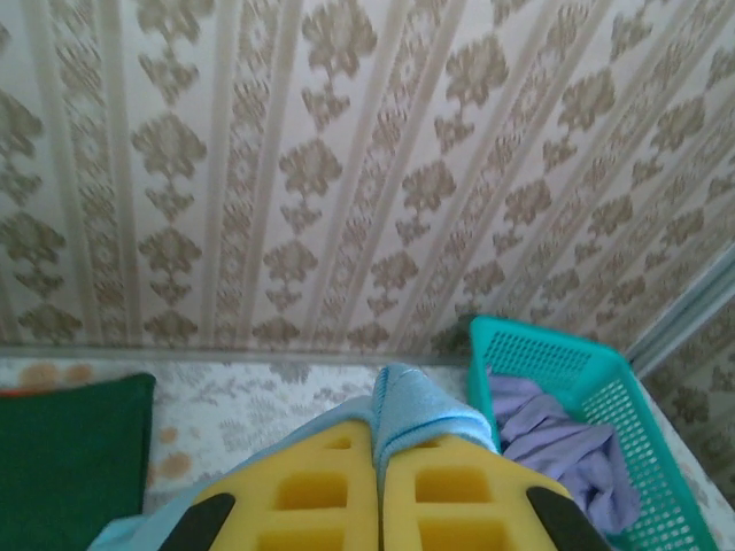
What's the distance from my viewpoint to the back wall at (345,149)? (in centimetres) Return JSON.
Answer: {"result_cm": 47.5}
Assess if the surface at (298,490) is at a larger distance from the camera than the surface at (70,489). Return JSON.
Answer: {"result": false}
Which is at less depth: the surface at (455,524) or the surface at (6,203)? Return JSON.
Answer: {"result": "surface at (455,524)"}
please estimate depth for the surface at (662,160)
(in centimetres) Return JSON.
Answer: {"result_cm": 56.4}
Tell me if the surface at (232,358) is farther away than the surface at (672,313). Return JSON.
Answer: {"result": false}
